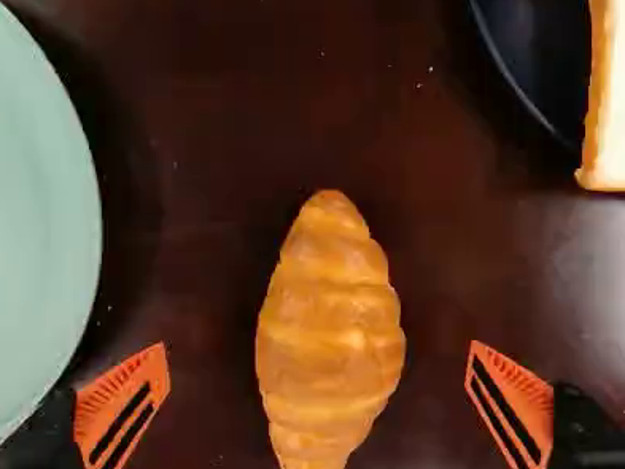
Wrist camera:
Estimate the distance between the camera and pixel 528,442. 12.1 centimetres
Between pixel 218,442 and pixel 285,449, how far is it? 5.6 centimetres
Say the depth of pixel 218,442. 19.9 centimetres
At what distance from the camera does pixel 213,126 appear? 19.1 centimetres
Verify: pixel 285,449 has smaller depth from the camera than pixel 205,37. (yes/no) yes
How far back from the lens is pixel 260,131? 19.0 centimetres
Please tell me the depth of pixel 167,234 as seen from the camera. 19.4 centimetres
